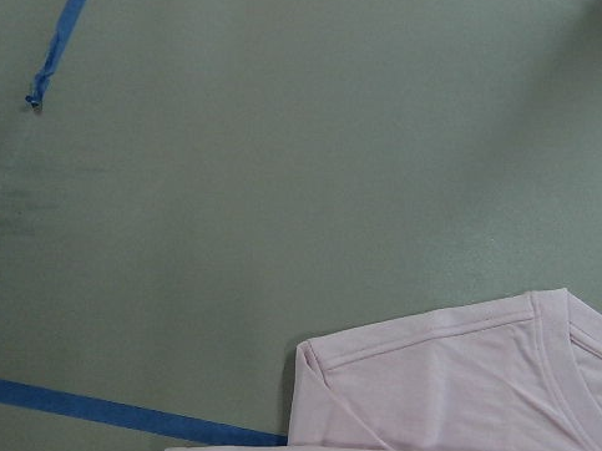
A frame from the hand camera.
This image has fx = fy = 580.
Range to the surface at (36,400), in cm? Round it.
That's 26 centimetres.
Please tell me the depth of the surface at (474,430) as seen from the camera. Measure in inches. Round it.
11 inches.
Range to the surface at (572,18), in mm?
Depth: 426 millimetres.
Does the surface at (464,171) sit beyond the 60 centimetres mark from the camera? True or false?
False.
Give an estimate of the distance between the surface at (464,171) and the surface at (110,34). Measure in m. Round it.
Close to 0.23 metres.
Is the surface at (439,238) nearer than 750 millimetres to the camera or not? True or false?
True.
